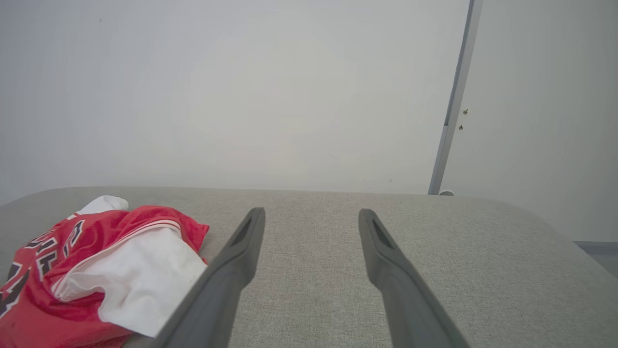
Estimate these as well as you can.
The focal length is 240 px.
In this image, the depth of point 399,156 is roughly 57.4 centimeters.
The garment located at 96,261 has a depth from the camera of 21.2 centimeters.
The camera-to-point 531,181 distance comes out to 63.0 centimeters.
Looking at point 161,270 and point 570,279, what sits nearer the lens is point 161,270.
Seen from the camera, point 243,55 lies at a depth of 50.7 centimeters.
